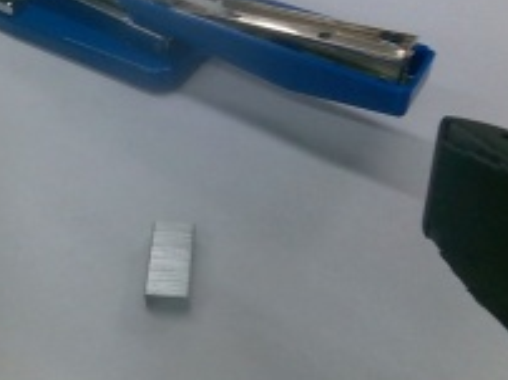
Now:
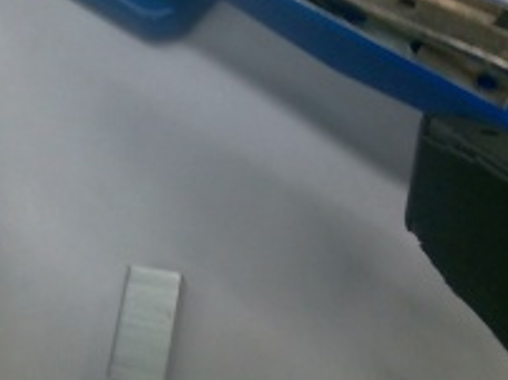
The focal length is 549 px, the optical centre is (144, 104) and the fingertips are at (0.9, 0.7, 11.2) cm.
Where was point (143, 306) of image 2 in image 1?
[166, 244]
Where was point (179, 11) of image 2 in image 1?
[176, 69]
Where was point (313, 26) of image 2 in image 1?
[266, 56]
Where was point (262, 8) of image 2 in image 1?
[234, 52]
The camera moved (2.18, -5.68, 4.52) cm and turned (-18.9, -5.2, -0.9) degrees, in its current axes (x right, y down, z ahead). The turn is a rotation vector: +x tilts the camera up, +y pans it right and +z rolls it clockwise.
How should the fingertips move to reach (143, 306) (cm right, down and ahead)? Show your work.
Same point in image 1: (166, 244)
Lens distortion: small
With the camera's turn undone = (166, 244) rotated by (18.9, 5.2, 0.9) degrees = (215, 61)
Shift in y = 61 - 306 = -245 px
Pixels from centre = 61 - 104 = -43 px
Depth = (focal length × move down - pixels from centre × move ahead) / shift = (549 × (-5.68) - (-43) × 4.52) / (-245) = (-3118.32 - (-194.36)) / (-245) = -2923.96 / (-245) = 11.9 cm
Right of the camera = (x - centre x) × depth / focal length = (143 - 144) × 11.9 / 549 = 0.0 cm
Down from the camera = (y - centre y) × depth / focal length = (306 - 104) × 11.9 / 549 = 4.4 cm
From the fingertips = (right, down, depth) - fingertips = (0.0, 4.4, 11.9) - (0.9, 0.7, 11.2) = (-0.9, 3.7, 0.7) cm
Would the fingertips close on that exact spot? no
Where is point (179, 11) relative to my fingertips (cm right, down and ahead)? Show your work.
Same point in image 1: (176, 69)
Lens distortion: small
With the camera's turn undone = (176, 69) rotated by (18.9, 5.2, 0.9) degrees = (234, -124)
Shift in y = -124 - 11 = -135 px
Pixels from centre = -124 - 104 = -228 px
Depth = (focal length × move down - pixels from centre × move ahead) / shift = (549 × (-5.68) - (-228) × 4.52) / (-135) = (-3118.32 - (-1030.56)) / (-135) = -2087.76 / (-135) = 15.5 cm
Right of the camera = (x - centre x) × depth / focal length = (179 - 144) × 15.5 / 549 = 1.0 cm
Down from the camera = (y - centre y) × depth / focal length = (11 - 104) × 15.5 / 549 = -2.6 cm
From the fingertips = (right, down, depth) - fingertips = (1.0, -2.6, 15.5) - (0.9, 0.7, 11.2) = (0.1, -3.3, 4.3) cm
Would the fingertips close on that exact spot? no
